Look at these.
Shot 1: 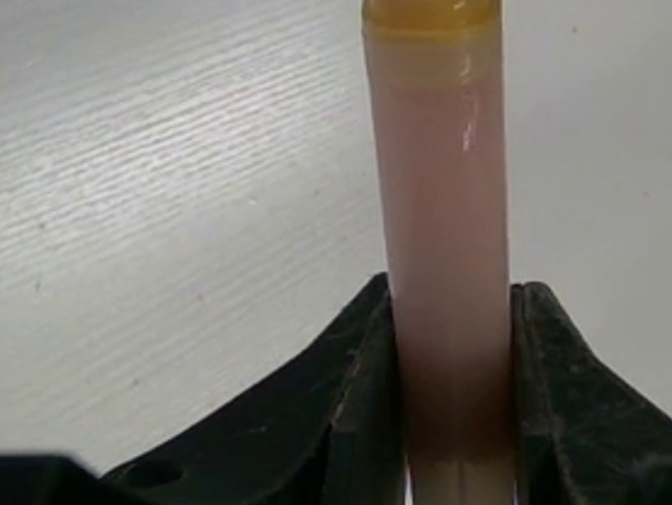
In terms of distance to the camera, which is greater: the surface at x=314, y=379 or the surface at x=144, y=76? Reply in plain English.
That's the surface at x=144, y=76.
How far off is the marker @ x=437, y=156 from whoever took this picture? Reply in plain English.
Close to 10.0 cm.
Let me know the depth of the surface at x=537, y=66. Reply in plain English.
Somewhere near 45.4 cm.
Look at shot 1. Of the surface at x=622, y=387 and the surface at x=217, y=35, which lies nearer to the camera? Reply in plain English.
The surface at x=622, y=387.
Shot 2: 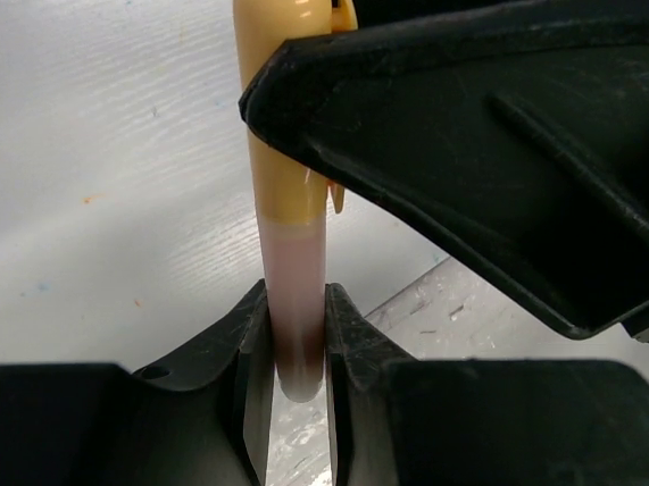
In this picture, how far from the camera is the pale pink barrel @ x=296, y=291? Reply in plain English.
Maybe 10.7 cm.
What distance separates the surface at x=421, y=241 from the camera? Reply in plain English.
Looks like 36.0 cm.
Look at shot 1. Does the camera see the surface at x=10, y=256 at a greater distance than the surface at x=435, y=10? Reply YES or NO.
YES
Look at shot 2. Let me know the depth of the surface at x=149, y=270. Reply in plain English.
Maybe 24.8 cm.
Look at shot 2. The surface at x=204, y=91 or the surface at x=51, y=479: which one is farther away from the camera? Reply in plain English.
Probably the surface at x=204, y=91.
